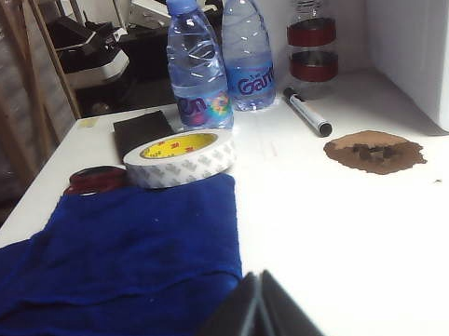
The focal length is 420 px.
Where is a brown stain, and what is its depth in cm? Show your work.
Pixel: (372, 151)
Edges: (328, 142), (426, 162)
Size in the image = sqrt((426 - 328)**2 + (162 - 142)**2) = 100 px
Real size ~ 10.9 cm
Distance = focal length * real size / size in the image = 420 * 10.9 / 100 = 45.8 cm
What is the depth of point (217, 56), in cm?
51.7
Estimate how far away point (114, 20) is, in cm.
354.4
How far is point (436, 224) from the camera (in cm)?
34.0
